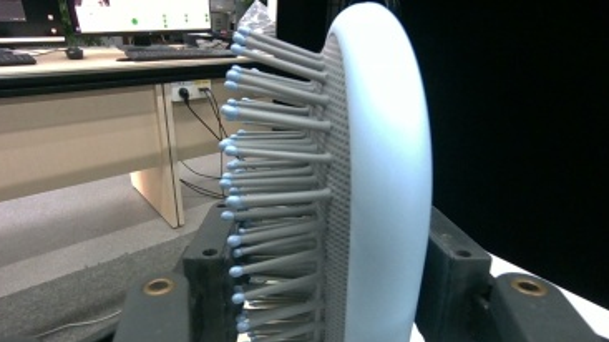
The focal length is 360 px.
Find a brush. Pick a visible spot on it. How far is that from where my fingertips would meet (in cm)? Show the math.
Where the fingertips would meet: at (320, 223), depth ≈ 11.4 cm
Brush: at (326, 181), depth ≈ 8.1 cm
Forward = object depth − fingertip depth = 8.1 − 11.4 = -3.3 cm
Right of the fingertips ≈ -0.2 cm
Down from the fingertips ≈ -1.2 cm
Straight-line distance = √(forward² + right² + down²) = √((-3.3)² + (-0.2)² + (-1.2)²) = 3.5 cm
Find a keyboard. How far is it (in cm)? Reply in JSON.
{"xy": [4, 58], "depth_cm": 121.8}
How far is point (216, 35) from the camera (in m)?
1.954
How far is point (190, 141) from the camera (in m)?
1.603
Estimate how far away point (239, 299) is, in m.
0.082
